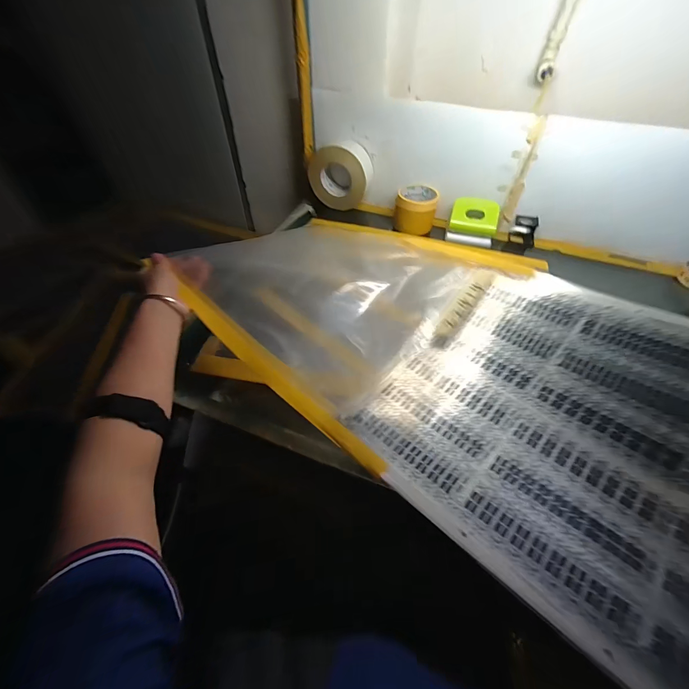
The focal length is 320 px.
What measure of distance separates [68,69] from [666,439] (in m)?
1.57

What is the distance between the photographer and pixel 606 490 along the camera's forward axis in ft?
0.93

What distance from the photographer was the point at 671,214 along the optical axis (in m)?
0.65

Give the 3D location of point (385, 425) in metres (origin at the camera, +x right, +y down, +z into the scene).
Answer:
(0.043, 0.086, 0.341)

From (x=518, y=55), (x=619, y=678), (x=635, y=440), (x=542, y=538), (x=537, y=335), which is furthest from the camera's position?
(x=518, y=55)

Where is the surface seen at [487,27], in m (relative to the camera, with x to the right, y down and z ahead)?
(0.302, -0.668, 0.676)

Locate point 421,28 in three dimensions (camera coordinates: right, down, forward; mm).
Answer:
(174, -711, 724)

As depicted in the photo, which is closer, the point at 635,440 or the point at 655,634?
the point at 655,634

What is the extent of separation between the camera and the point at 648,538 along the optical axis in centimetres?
25.7

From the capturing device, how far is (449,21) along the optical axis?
2.285 ft

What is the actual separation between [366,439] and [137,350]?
0.27 meters

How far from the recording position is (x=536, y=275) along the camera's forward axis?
0.41 m

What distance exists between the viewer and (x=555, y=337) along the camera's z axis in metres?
0.37

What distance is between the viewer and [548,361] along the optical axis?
360 mm

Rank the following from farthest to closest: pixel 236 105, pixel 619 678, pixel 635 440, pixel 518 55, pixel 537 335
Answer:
pixel 236 105, pixel 518 55, pixel 537 335, pixel 635 440, pixel 619 678

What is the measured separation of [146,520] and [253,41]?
0.94 meters

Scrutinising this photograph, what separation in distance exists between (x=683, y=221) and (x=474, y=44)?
573 millimetres

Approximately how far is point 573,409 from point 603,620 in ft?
0.57

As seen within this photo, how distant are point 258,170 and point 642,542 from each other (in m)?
1.09

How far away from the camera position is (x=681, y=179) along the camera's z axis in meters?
0.61

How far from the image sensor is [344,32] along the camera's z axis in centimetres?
61.8

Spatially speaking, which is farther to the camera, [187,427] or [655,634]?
[187,427]

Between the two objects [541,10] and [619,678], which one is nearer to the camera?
[619,678]
